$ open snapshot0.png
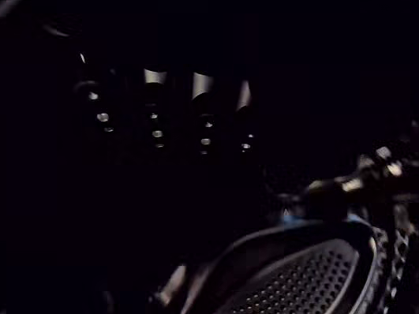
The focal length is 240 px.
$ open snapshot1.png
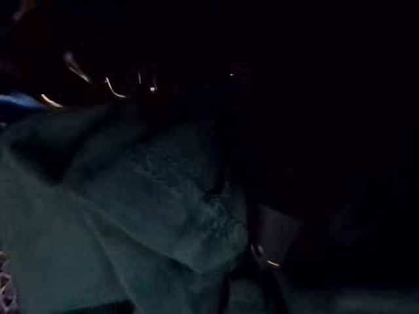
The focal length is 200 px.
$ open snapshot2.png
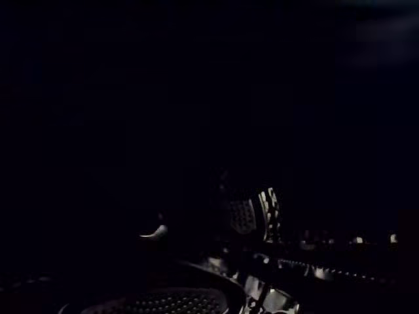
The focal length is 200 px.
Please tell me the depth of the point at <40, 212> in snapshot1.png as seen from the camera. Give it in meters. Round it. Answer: The camera is 0.07m from the point at <40, 212> in snapshot1.png.
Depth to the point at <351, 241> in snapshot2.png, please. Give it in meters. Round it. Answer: Roughly 0.07m.
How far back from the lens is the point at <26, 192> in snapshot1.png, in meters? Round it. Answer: Close to 0.07m.
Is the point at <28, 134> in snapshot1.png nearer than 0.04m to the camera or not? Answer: no
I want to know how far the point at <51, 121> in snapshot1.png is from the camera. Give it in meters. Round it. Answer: Its depth is about 0.09m.
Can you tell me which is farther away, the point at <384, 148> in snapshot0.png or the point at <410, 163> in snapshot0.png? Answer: The point at <384, 148> in snapshot0.png is the farther one.
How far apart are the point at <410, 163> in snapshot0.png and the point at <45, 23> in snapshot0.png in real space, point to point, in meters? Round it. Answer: Around 0.23m, point to point.
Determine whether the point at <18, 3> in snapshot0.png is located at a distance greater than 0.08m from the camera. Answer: yes
